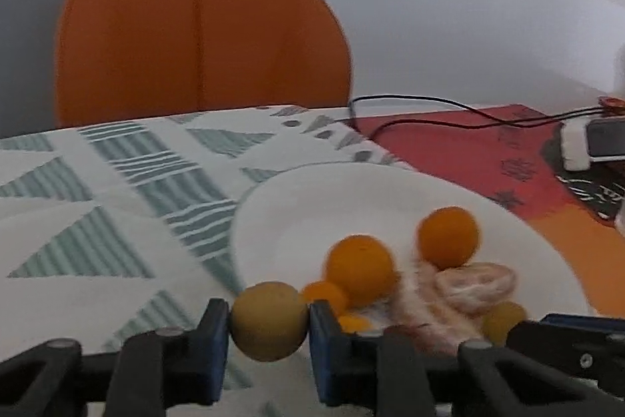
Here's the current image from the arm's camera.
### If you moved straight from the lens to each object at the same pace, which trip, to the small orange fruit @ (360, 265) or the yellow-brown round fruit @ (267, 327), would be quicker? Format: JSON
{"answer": "the yellow-brown round fruit"}

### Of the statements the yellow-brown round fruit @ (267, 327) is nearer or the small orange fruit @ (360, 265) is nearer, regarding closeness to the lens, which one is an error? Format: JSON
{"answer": "the small orange fruit is nearer"}

